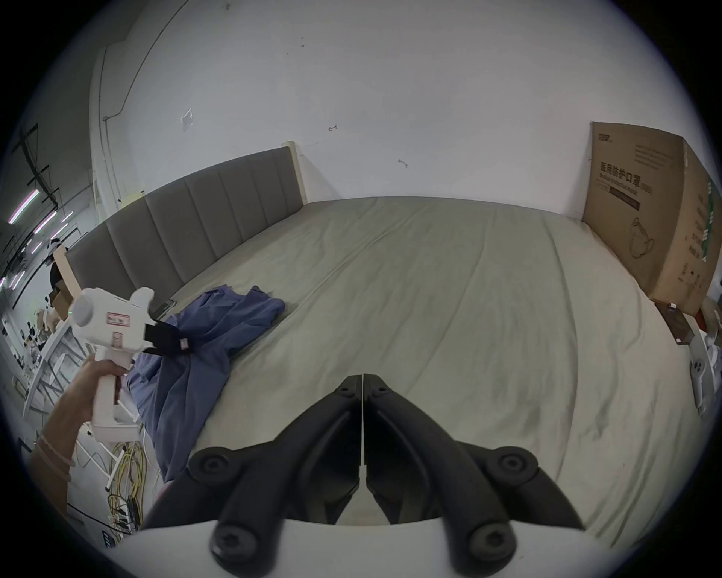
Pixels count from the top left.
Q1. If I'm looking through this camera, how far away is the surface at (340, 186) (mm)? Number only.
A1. 1060

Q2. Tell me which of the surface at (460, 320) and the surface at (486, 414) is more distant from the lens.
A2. surface at (460, 320)

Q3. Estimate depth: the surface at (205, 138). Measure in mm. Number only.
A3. 1110

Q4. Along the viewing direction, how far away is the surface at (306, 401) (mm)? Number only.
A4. 244

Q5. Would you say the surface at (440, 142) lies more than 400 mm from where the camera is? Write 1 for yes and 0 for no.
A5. 1

